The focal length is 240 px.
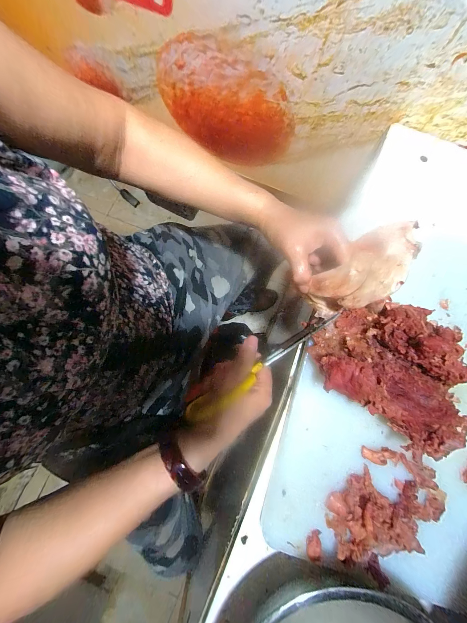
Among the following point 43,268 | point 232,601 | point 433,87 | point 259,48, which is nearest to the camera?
point 43,268

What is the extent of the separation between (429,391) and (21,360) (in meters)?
0.395

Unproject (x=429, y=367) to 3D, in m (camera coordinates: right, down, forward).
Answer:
(0.228, 0.065, 0.282)

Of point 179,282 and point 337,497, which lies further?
point 179,282

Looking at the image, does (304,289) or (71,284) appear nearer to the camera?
(71,284)

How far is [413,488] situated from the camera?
0.312 metres

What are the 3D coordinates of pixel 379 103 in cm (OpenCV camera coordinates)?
(26.9, -38.3, 44.5)

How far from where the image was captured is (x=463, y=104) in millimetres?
400

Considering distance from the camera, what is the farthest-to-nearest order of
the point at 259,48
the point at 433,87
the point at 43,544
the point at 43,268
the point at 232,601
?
the point at 259,48 → the point at 433,87 → the point at 232,601 → the point at 43,544 → the point at 43,268

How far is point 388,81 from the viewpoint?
16.28 inches

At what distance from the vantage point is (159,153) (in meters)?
0.284

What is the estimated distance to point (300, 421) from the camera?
338 millimetres

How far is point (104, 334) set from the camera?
0.229 m

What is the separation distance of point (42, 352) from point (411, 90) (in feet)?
2.118

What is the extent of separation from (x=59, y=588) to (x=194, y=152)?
0.444 m

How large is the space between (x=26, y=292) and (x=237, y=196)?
0.764 feet

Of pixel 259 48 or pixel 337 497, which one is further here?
pixel 259 48

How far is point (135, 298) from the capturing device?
1.111 feet

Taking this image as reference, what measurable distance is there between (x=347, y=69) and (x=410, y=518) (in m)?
0.692

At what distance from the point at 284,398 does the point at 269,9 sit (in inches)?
24.48

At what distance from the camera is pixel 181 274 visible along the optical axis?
445mm

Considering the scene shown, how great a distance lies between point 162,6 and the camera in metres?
0.448

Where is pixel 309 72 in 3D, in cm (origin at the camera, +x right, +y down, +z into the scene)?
(14.0, -44.2, 44.7)
